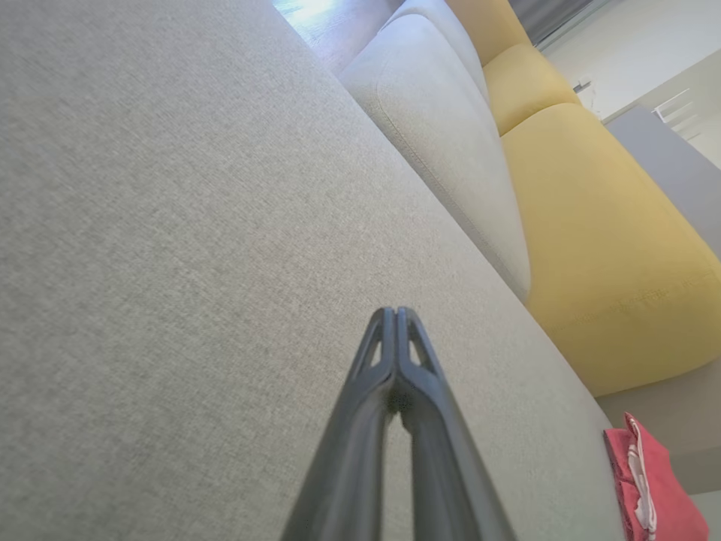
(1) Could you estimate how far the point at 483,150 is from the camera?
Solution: 88.8 cm
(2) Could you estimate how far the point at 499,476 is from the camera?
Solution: 26.3 cm
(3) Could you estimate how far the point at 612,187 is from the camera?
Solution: 90.8 cm
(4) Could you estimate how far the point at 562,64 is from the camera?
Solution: 267.9 cm
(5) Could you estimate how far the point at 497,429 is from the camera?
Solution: 28.6 cm
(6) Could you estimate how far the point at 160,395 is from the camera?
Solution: 14.1 cm
